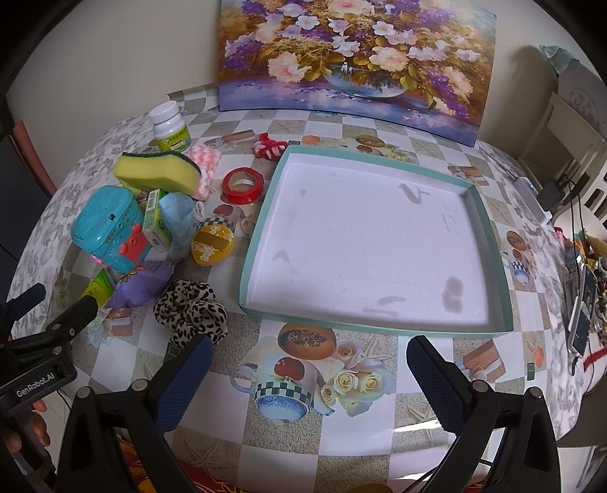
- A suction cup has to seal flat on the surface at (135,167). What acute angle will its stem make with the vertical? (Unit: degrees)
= 38
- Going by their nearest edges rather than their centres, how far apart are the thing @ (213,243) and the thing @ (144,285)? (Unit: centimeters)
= 2.3
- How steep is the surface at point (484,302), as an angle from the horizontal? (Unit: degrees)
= 2
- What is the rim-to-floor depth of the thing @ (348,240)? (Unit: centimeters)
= 2.2
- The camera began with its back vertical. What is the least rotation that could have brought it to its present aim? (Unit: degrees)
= 58
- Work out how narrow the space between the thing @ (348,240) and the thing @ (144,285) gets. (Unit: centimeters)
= 7.2
